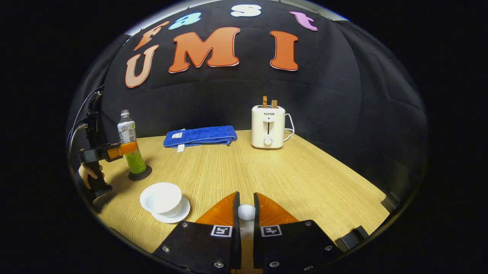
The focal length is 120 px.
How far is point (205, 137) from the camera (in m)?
0.53
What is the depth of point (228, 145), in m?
0.52
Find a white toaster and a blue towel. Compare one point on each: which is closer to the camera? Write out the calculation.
White toaster: pixel (268, 117), depth ~ 41.1 cm
Blue towel: pixel (214, 134), depth ~ 55.5 cm
Compare the depths: 41.1 < 55.5
Answer: white toaster
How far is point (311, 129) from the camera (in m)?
0.68
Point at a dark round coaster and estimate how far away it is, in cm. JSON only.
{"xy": [146, 173], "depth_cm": 26.8}
